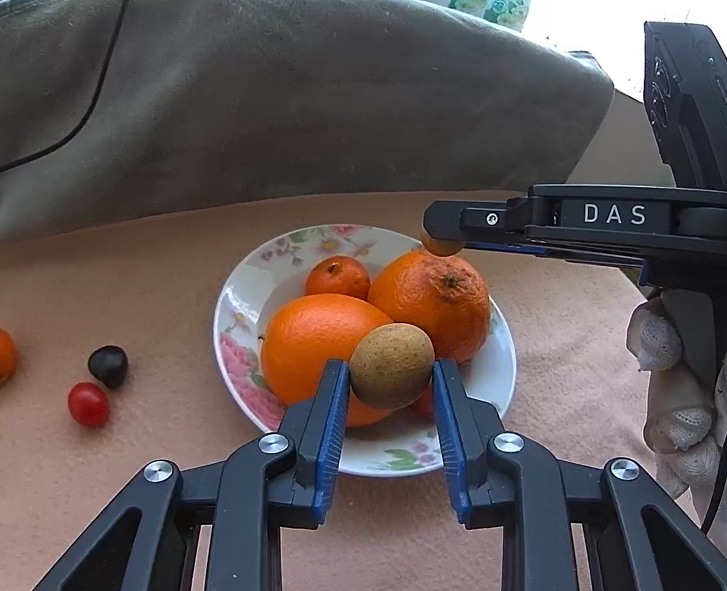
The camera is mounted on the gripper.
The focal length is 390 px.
Prompt: If I'm looking through this camera, how far away is the point at x=544, y=131? Answer in a sentence.
Response: The distance from the camera to the point at x=544, y=131 is 14.3 inches.

Prompt: How far back from the lens is the point at x=463, y=351? Answer in a sentence.
Response: The estimated depth of the point at x=463, y=351 from the camera is 8.4 inches.

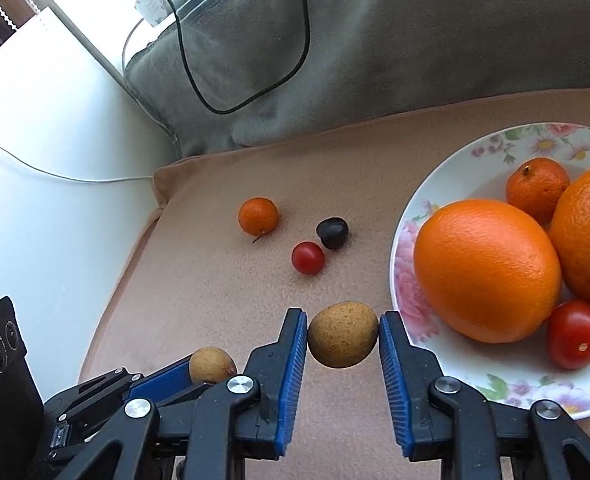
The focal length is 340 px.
Prompt: If I'm looking through this camera, how far away is the point at x=91, y=83? Answer in a sentence.
Response: The distance from the camera to the point at x=91, y=83 is 15.9 inches.

Prompt: How far back from the lens is the point at x=548, y=202? Answer in a sentence.
Response: The estimated depth of the point at x=548, y=202 from the camera is 5.6 inches.

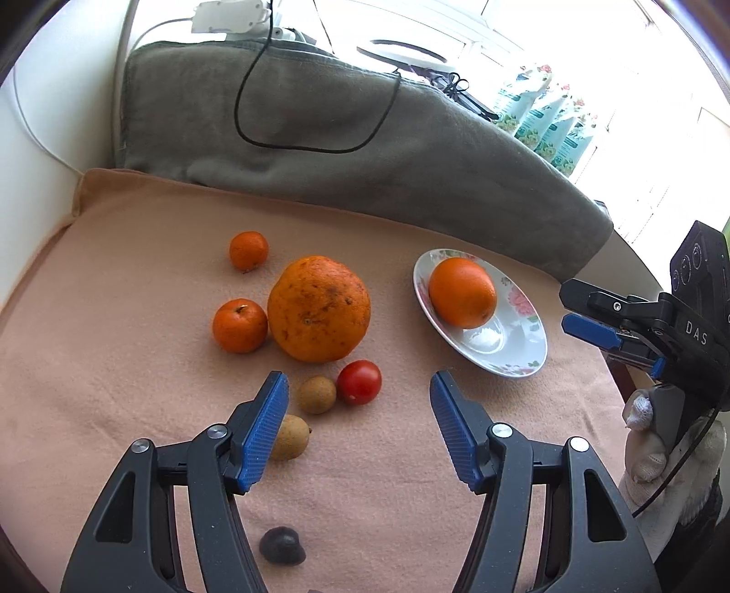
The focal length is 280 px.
Prompt: If I'm looking through this camera, how far away is the point at x=204, y=261? Answer in a sentence.
Response: The distance from the camera to the point at x=204, y=261 is 9.2 inches.

Prompt: How far back from the lens is the point at x=347, y=122? Answer in a sentence.
Response: The estimated depth of the point at x=347, y=122 from the camera is 10.3 inches.

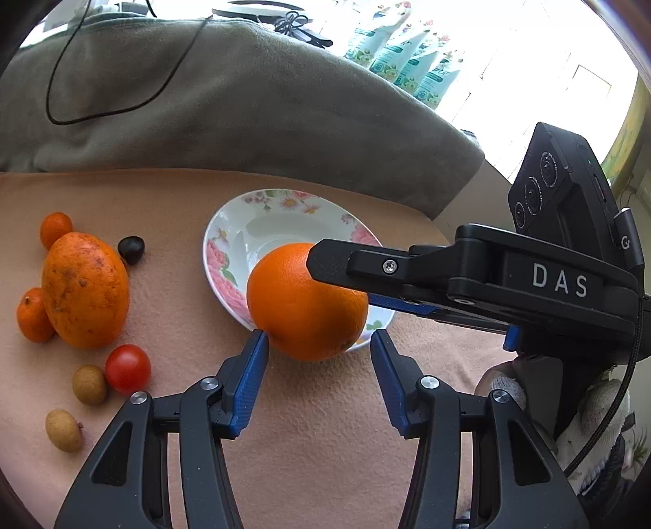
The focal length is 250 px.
Prompt: If I'm looking through this camera, how far away is the point at x=206, y=462? Answer in a sentence.
Response: The distance from the camera to the point at x=206, y=462 is 1.7 inches.

Prompt: How far back from the lens is the point at x=169, y=163? Answer in a sentence.
Response: The estimated depth of the point at x=169, y=163 from the camera is 9.0 inches.

